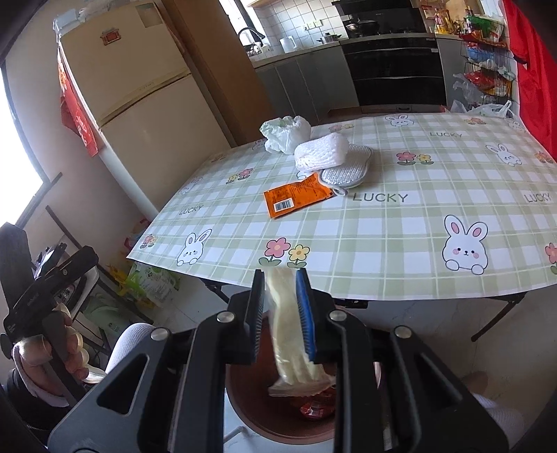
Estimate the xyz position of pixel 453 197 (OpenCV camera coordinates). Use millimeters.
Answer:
(276, -41, 255)

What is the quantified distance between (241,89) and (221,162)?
1.590 feet

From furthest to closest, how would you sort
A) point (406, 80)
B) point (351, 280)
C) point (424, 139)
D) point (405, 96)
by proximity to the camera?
point (405, 96)
point (406, 80)
point (424, 139)
point (351, 280)

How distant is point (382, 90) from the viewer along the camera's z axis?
5.139ft

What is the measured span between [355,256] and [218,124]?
2.943 ft

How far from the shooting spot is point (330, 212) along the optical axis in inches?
13.46

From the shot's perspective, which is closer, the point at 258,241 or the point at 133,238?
the point at 258,241

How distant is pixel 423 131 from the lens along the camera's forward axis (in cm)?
41.3

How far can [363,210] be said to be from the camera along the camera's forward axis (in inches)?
12.40

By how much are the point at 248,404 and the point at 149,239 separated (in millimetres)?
500

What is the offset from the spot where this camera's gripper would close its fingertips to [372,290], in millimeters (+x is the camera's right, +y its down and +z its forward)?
(107, 41, 94)

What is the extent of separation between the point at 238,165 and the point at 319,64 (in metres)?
1.765

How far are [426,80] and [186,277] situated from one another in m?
2.432

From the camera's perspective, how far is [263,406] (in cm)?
29.7

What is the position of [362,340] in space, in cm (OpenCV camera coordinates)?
(2.9, 4.1, 6.3)

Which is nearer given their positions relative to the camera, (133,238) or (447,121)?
(447,121)

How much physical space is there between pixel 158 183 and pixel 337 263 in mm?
736

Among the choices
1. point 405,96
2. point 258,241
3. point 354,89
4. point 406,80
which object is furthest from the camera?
point 354,89

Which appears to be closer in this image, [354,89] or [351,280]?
[351,280]

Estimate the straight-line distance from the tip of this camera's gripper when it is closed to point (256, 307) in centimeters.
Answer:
4.2

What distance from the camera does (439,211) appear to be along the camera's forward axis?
25.3 centimetres

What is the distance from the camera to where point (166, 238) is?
0.499 m

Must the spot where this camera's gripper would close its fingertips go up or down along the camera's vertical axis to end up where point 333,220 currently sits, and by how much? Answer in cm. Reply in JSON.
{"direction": "up", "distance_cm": 4.1}

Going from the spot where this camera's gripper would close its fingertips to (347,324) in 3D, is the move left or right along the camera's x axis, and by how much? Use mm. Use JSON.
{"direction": "right", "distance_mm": 25}

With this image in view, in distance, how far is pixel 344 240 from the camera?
290 millimetres

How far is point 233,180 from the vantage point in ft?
1.889

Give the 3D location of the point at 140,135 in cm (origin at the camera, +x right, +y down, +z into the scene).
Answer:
(-51.2, -32.4, 62.2)
